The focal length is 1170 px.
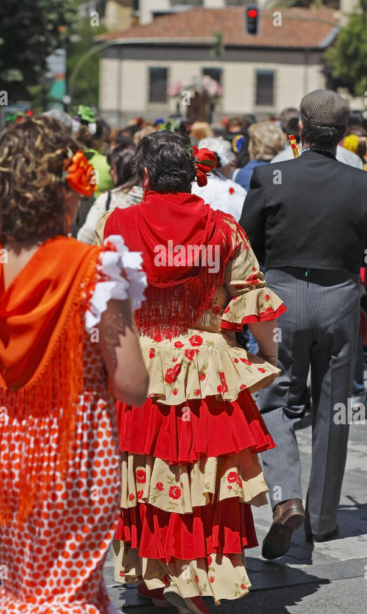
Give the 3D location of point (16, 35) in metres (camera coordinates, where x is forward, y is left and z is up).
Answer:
(30.01, 4.28, 6.97)

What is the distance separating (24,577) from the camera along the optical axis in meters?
3.10

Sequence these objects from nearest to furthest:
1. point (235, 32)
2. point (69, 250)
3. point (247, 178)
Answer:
point (69, 250)
point (247, 178)
point (235, 32)

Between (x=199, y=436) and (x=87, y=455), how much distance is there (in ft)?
4.93

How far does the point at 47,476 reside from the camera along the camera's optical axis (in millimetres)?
3074

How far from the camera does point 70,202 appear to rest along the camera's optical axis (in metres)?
3.11

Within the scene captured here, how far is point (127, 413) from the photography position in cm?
467

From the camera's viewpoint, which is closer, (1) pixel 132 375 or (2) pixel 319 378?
(1) pixel 132 375

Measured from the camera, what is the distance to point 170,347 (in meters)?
4.65

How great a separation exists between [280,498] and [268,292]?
1.11 m

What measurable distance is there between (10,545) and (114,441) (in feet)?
1.28

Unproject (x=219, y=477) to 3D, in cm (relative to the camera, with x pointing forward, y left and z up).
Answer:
(461, -14, -67)

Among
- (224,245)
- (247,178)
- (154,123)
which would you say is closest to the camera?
(224,245)

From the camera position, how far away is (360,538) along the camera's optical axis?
229 inches

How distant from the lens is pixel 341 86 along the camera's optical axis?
183 feet

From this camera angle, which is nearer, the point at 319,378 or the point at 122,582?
the point at 122,582

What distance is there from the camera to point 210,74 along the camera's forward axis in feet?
230

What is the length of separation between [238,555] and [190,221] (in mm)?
1320

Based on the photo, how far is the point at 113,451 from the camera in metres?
3.15

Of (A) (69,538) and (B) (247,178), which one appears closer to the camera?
(A) (69,538)

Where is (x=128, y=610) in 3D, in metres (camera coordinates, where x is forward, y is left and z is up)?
(4.83, 0.22, -1.24)

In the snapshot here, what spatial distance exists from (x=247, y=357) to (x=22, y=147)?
1.95 m

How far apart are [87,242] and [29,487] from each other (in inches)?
218
